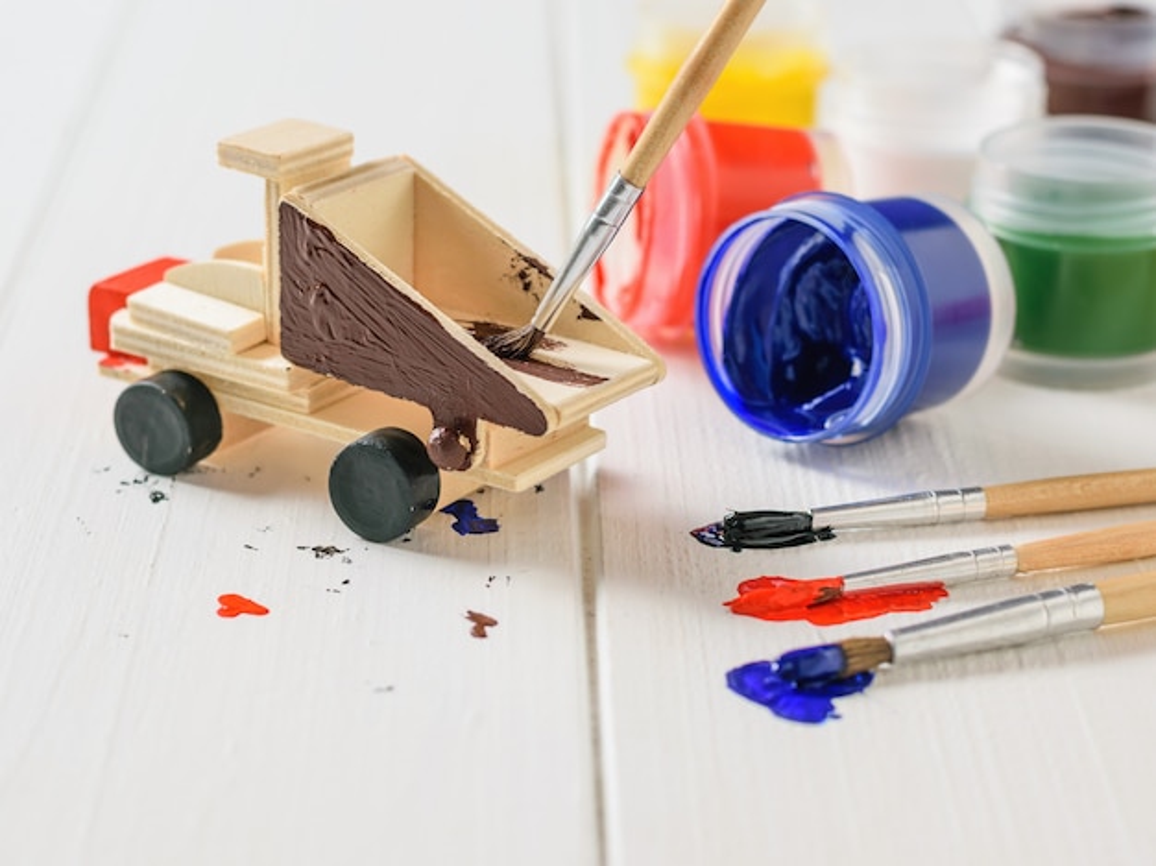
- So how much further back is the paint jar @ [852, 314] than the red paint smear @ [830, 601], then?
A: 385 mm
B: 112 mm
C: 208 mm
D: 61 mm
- D
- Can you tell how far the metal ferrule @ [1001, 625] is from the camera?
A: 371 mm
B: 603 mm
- A
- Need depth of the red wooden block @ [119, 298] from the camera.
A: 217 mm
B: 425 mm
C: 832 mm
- B
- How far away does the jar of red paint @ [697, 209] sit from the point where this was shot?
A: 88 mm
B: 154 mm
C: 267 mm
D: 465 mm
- D
